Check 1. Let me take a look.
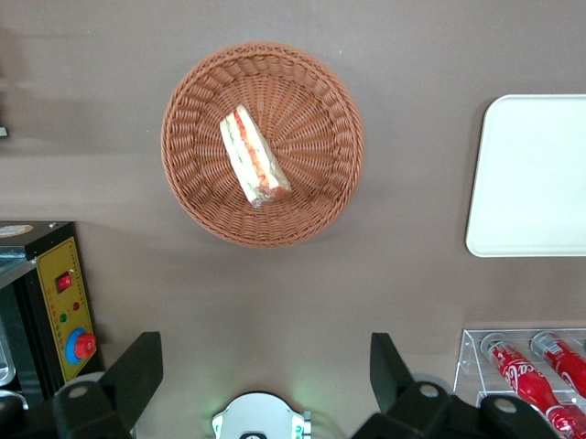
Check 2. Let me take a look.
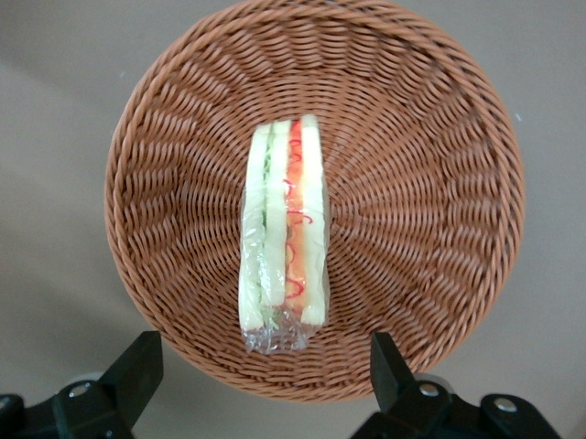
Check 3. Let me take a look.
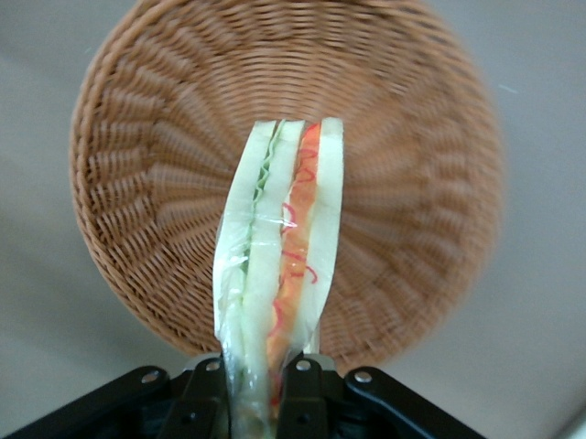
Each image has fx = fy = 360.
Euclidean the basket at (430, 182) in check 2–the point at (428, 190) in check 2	0.7 cm
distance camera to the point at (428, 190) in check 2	28.0 cm
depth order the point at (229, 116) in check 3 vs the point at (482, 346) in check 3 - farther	the point at (482, 346) in check 3
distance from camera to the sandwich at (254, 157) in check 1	47.1 cm
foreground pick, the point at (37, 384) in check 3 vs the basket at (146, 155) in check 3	the basket at (146, 155) in check 3
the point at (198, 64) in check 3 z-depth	25.7 cm
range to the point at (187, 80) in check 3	26.2 cm
